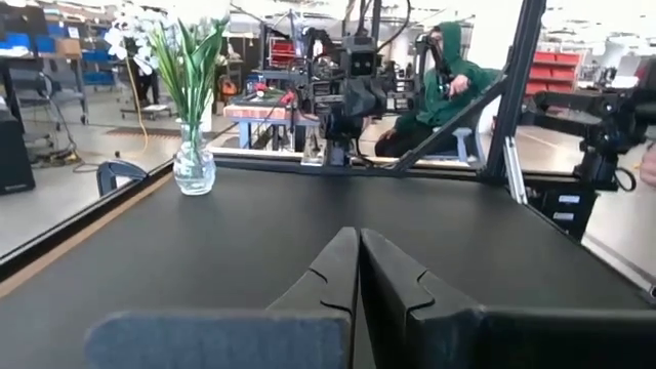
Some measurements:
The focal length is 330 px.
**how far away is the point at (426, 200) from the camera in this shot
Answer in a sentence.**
Its depth is about 64.2 centimetres.

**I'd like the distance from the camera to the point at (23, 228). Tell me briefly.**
Estimated at 217.4 centimetres.

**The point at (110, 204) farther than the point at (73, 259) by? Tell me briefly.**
Looks like 14.0 centimetres.

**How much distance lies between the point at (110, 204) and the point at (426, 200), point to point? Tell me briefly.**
Roughly 56.4 centimetres.

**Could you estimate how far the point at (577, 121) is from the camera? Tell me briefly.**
Somewhere near 73.7 centimetres.

